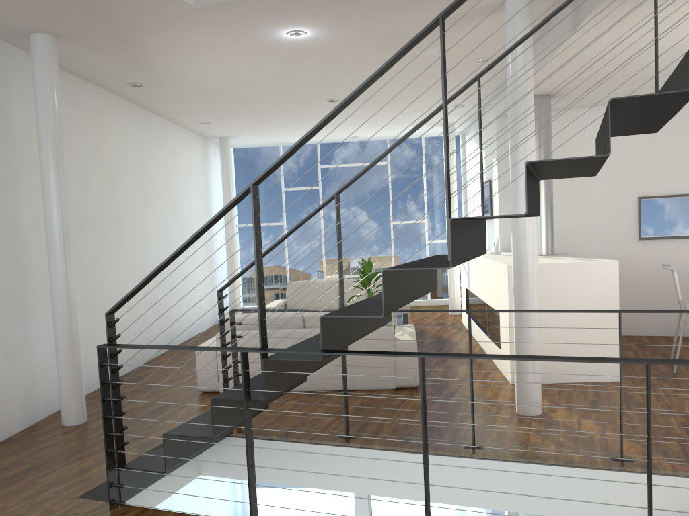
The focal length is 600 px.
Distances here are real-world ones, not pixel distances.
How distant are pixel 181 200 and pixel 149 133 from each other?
3.28ft

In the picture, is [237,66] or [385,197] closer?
[237,66]

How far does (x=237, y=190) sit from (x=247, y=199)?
7.8 inches

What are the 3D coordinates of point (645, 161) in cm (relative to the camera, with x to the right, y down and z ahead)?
(281, -105, 556)

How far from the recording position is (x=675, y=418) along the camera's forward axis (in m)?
3.34

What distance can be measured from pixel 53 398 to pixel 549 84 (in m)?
4.31

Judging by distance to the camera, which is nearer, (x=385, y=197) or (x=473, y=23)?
(x=473, y=23)

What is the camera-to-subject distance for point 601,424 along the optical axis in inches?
130

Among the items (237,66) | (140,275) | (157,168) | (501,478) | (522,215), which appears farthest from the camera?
(157,168)

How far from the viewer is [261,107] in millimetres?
5940

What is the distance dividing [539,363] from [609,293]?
1.00 meters

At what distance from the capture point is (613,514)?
276 centimetres

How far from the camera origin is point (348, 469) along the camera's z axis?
10.5 ft

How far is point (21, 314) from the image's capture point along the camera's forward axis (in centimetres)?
374

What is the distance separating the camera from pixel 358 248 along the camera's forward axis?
8.67 metres

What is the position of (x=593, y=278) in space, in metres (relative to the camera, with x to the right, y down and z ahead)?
(1.71, 0.03, 4.11)

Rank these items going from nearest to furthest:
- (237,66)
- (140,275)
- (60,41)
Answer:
(60,41), (237,66), (140,275)

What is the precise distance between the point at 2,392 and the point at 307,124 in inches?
180

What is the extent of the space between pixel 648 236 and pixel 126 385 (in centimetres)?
487

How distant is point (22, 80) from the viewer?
12.6 ft

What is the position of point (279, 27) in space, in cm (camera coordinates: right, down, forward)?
(-40, -152, 366)

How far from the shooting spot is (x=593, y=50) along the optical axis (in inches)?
148
